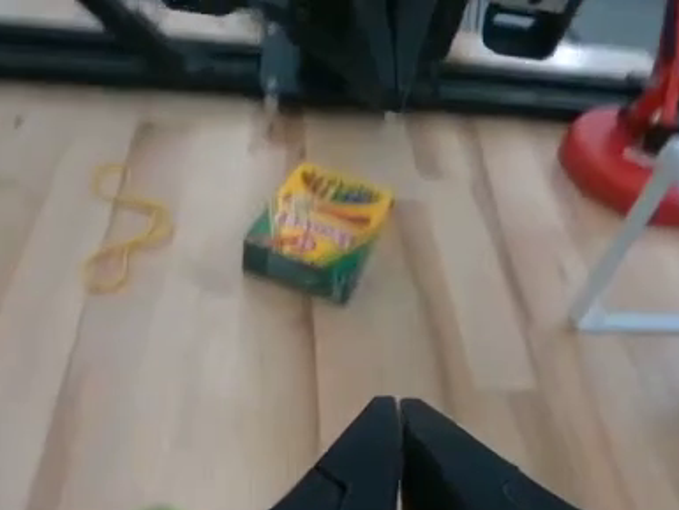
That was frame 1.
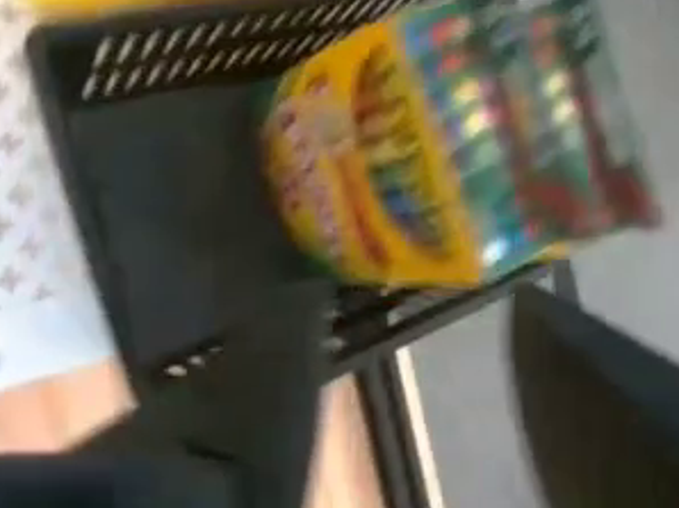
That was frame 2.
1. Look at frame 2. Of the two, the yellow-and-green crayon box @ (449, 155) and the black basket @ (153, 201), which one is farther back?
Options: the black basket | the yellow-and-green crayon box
the black basket
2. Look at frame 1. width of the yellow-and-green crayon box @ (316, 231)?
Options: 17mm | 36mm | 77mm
77mm
